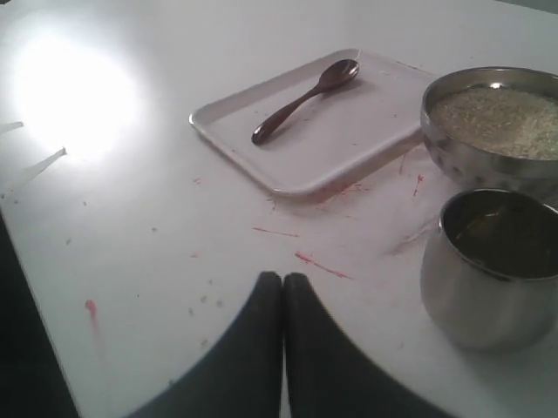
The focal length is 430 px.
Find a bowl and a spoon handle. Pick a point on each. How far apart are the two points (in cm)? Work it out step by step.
Bowl: pixel (489, 270), depth ≈ 20.7 cm
Spoon handle: pixel (262, 132), depth ≈ 43.1 cm
Gap in the image plane ≈ 15.0 cm
Depth gap = 43.1 - 20.7 = 22.4 cm
Distance = √(gap in the image plane² + depth gap²) = √(15.0² + 22.4²) = 27.0 cm
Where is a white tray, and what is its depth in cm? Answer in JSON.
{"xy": [342, 128], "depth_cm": 44.6}
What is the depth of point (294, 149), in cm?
42.2
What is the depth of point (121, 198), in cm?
38.0
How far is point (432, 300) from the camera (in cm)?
25.4
